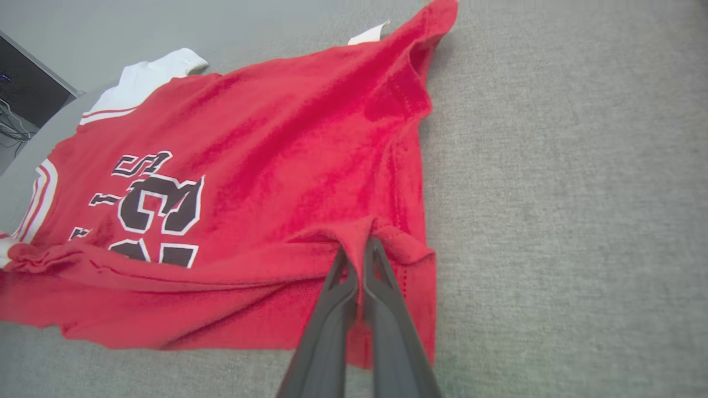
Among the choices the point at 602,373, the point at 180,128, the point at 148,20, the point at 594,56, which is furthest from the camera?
the point at 148,20

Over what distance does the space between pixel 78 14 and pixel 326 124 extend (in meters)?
0.95

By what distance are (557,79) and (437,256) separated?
0.407 feet

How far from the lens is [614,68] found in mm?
140

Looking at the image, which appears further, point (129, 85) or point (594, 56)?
point (129, 85)

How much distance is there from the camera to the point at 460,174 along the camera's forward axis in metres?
0.14

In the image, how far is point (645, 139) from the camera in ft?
0.39

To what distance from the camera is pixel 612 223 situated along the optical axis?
0.354 feet

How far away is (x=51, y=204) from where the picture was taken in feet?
0.79

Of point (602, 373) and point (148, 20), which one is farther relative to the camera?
point (148, 20)

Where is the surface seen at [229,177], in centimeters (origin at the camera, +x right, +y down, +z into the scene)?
(-7.6, -2.7, 16.8)

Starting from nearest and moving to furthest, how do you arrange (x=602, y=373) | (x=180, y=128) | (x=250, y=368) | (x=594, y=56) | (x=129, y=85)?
(x=602, y=373) → (x=250, y=368) → (x=594, y=56) → (x=180, y=128) → (x=129, y=85)

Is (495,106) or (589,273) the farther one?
(495,106)

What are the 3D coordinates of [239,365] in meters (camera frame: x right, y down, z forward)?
(-0.054, 0.070, 0.131)

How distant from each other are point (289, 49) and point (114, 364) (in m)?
0.28

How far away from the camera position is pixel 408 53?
6.26 inches

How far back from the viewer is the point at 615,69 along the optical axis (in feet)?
0.46

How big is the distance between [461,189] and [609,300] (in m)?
0.07

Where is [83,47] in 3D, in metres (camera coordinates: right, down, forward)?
(-0.770, -0.497, 0.740)

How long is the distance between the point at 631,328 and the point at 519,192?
65 millimetres

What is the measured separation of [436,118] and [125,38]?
95.5 centimetres

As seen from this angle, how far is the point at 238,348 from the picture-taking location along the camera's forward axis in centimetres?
13.4

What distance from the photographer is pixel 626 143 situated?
0.12 metres
